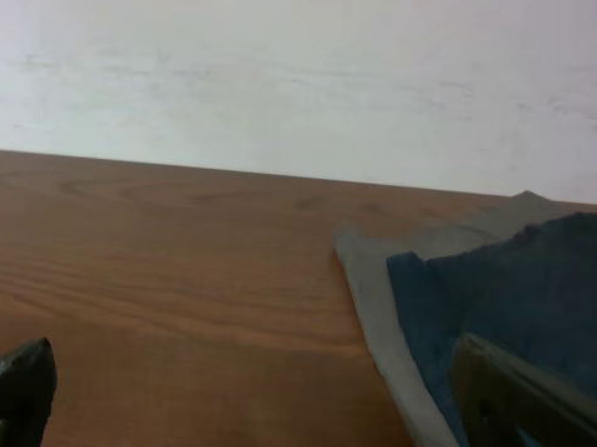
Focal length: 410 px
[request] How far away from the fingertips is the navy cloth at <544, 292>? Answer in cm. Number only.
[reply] 32.4
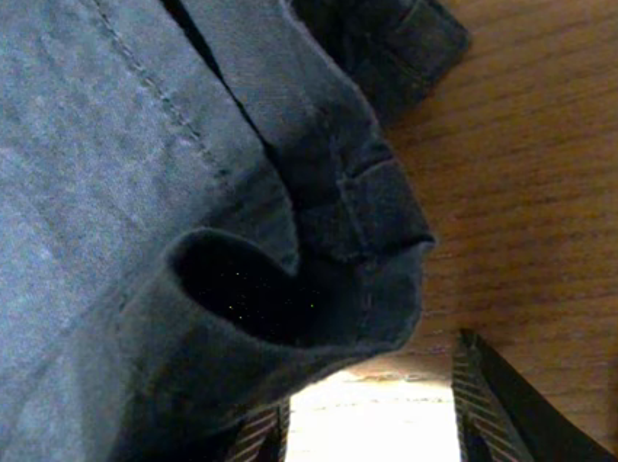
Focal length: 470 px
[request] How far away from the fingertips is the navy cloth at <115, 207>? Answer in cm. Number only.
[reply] 7.1
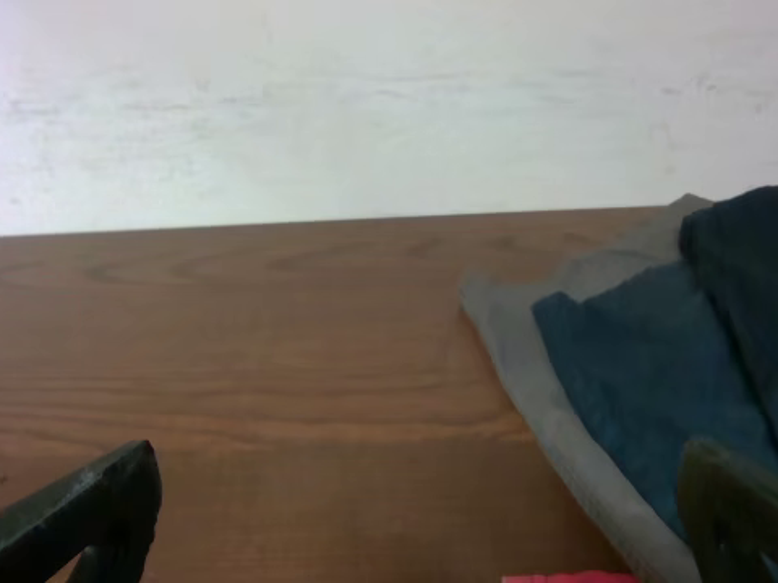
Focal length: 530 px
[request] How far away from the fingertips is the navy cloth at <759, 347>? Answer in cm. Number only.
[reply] 28.7
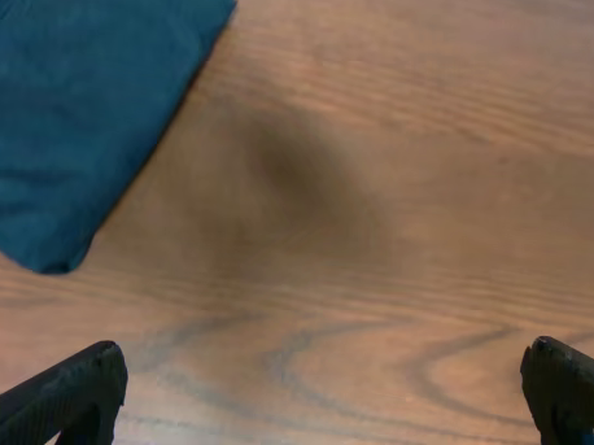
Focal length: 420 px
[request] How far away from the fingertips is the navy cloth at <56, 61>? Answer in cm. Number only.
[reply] 35.6
